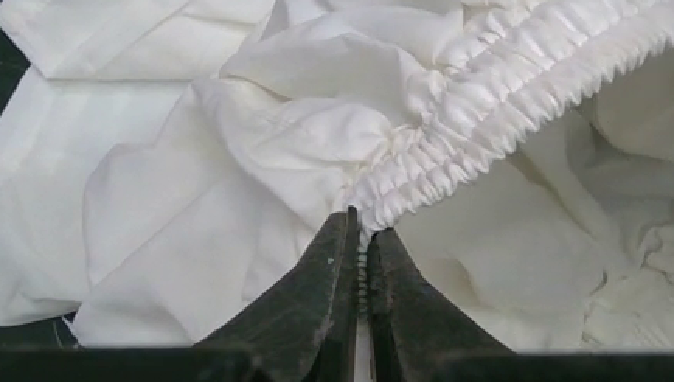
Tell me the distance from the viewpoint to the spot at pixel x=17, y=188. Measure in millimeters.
333 millimeters
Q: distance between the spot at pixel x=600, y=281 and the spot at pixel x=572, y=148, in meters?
0.06 meters
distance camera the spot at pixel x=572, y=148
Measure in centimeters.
24 centimeters
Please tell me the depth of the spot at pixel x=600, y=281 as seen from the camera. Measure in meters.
0.26 meters
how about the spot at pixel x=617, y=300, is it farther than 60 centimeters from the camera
no
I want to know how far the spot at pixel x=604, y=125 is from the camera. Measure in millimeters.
228 millimeters
